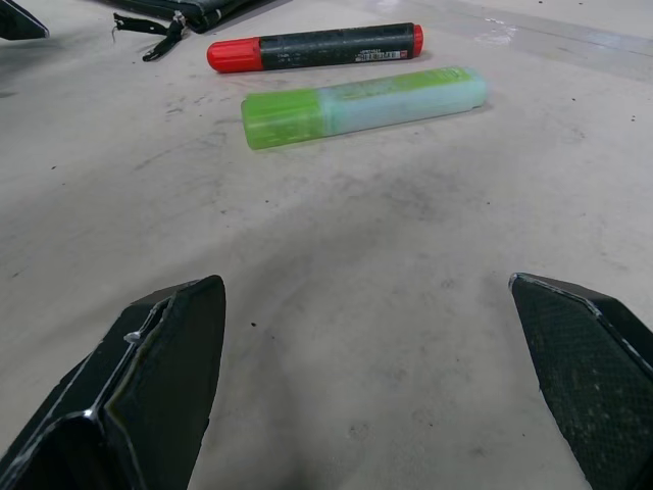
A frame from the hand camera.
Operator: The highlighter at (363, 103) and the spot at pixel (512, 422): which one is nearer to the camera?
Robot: The spot at pixel (512, 422).
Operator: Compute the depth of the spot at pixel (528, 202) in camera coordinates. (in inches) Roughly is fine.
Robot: 5 in.
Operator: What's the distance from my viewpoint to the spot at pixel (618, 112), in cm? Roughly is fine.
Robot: 17 cm.
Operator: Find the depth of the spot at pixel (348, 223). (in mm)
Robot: 136 mm.
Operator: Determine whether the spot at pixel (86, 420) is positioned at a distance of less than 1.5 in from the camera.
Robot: No.
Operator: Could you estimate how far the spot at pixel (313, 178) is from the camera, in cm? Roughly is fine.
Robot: 15 cm.
